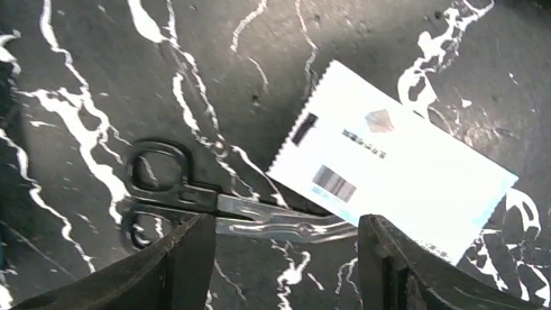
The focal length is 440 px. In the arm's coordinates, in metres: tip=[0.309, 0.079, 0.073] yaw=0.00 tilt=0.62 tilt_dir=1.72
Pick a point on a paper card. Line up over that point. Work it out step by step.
Paper card: at (359, 154)
Where the gripper would land: (301, 175)
Error right in the image ≈ 0.026 m
Error up in the image ≈ 0.010 m
Image right, in the arm's axes = (cos(yaw), sin(yaw)) = (cos(0.00), sin(0.00)) = (1.000, 0.000)
Image up, in the arm's axes = (-sin(yaw), cos(yaw)) = (0.000, 1.000)
Move = error right × image right + error up × image up = 0.026 × (1.000, 0.000) + 0.010 × (0.000, 1.000) = (0.026, 0.010) m
Target = tip + move = (0.309, 0.079) + (0.026, 0.010) = (0.335, 0.089) m
Distance to move = √(0.026² + 0.010²) = 0.028 m
Already lined up (within 0.02 m)? 0.028 ≥ 0.02, so no
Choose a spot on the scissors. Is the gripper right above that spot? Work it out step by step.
Scissors: at (175, 202)
Where the gripper would land: (301, 175)
Error right in the image ≈ -0.062 m
Error up in the image ≈ -0.017 m
Image right, in the arm's axes = (cos(yaw), sin(yaw)) = (cos(0.00), sin(0.00)) = (1.000, 0.000)
Image up, in the arm's axes = (-sin(yaw), cos(yaw)) = (0.000, 1.000)
Move = error right × image right + error up × image up = -0.062 × (1.000, 0.000) + (-0.017) × (0.000, 1.000) = (-0.062, -0.017) m
Target = tip + move = (0.309, 0.079) + (-0.062, -0.017) = (0.247, 0.062) m
Distance to move = √((-0.062)² + (-0.017)²) = 0.064 m
Lined up (within 0.02 m)? 0.064 ≥ 0.02, so no
